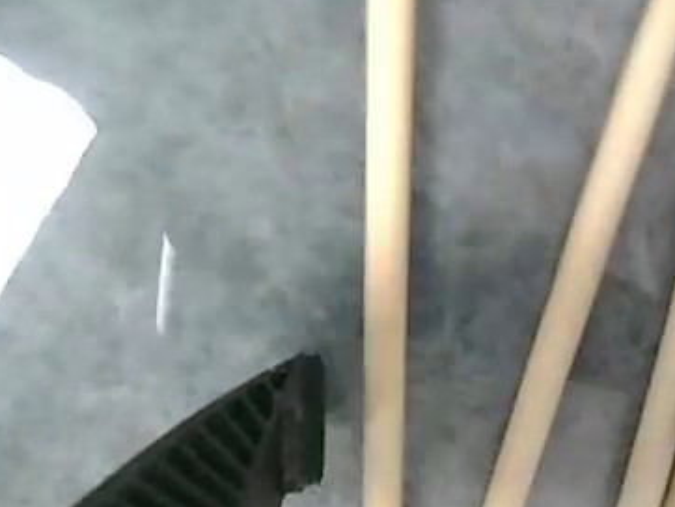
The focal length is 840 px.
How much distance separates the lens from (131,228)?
0.11 meters

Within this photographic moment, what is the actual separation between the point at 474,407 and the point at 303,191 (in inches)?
1.56

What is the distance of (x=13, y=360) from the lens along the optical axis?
0.12 metres

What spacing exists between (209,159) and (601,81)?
51mm

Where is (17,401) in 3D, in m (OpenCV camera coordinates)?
(-0.045, 0.021, 0.122)

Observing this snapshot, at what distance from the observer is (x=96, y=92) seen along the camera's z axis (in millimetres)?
108

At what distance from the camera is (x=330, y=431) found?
0.400ft

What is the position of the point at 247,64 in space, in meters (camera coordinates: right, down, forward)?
(-0.011, -0.024, 0.106)

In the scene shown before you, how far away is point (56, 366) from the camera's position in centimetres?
12.0

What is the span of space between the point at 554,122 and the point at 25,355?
7.9cm

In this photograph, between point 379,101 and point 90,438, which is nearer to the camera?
point 379,101

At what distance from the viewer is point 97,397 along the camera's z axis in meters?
0.12

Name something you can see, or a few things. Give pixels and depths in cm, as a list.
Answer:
- chopstick [392, 172]: 10.5 cm

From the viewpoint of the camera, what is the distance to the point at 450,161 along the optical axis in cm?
10.9

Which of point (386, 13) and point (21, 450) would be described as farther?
point (21, 450)

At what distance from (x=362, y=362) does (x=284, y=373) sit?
0.01 m

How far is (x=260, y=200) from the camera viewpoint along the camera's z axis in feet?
0.37
